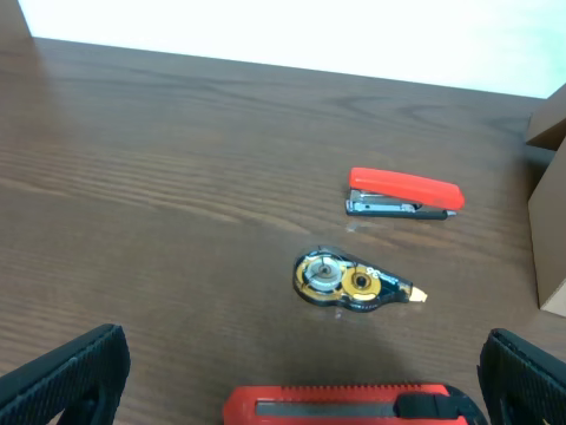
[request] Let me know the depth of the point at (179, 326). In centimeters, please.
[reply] 26.1
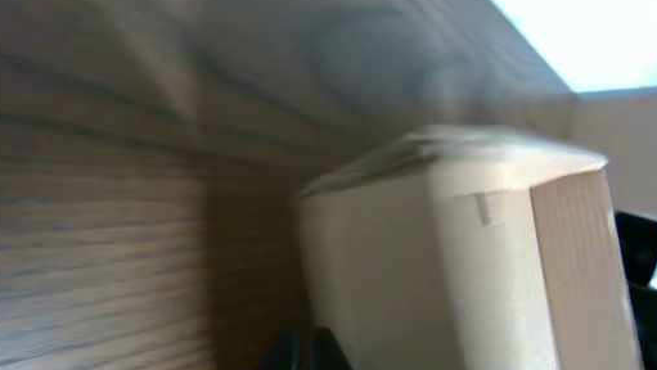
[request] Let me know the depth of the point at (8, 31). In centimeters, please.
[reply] 10.3
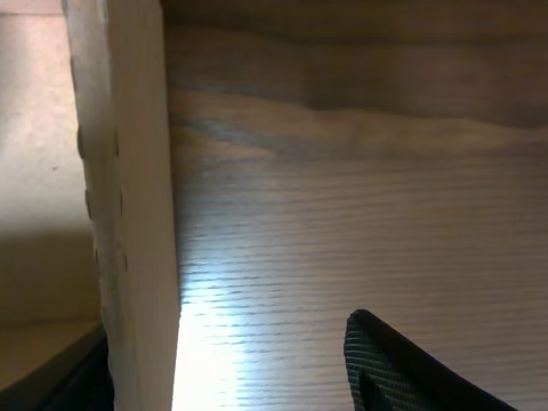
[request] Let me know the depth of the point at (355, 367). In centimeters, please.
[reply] 9.1
